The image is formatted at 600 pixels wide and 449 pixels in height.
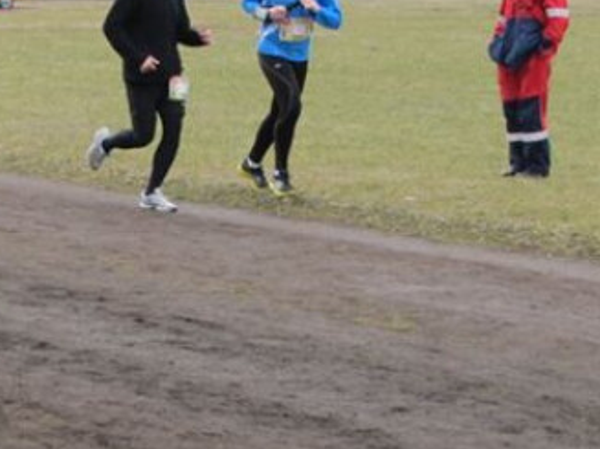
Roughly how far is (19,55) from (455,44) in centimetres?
757

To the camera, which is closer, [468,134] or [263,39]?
[263,39]

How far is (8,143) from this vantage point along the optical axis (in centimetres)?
1717

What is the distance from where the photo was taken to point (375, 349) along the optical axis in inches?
347

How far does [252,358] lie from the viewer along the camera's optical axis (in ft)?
28.1

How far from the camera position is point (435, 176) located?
1509 cm

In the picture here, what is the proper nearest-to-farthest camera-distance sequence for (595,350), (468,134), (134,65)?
(595,350) < (134,65) < (468,134)

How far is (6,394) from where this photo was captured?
7713 millimetres

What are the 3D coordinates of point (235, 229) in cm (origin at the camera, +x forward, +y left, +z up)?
(1253, 42, -4)

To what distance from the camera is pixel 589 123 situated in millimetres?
19099

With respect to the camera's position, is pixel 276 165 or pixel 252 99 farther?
pixel 252 99

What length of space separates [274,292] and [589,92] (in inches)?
509

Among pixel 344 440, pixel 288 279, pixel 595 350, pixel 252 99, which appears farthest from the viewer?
pixel 252 99

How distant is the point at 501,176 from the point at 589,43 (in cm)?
1756

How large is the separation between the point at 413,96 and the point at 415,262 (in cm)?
1082

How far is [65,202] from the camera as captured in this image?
13.7 m

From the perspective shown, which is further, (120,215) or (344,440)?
(120,215)

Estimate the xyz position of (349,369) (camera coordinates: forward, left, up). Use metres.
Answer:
(8.36, -0.22, -0.63)

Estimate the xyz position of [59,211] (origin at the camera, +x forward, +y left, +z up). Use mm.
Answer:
(13165, 1672, 90)

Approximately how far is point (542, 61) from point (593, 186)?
113 centimetres

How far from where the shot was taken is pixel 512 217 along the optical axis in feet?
42.9

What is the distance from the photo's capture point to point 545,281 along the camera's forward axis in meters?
10.8

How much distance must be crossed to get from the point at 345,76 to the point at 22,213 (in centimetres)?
1213
